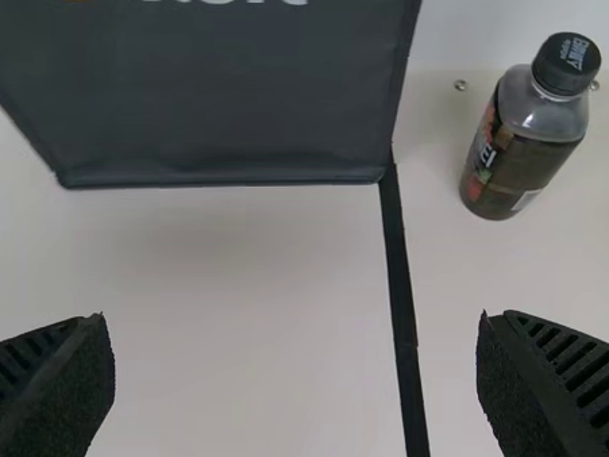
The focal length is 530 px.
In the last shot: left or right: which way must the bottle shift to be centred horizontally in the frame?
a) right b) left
b
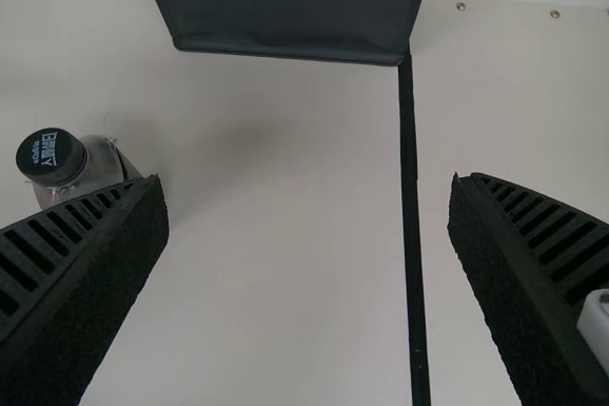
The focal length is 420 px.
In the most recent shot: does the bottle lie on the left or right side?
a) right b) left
b
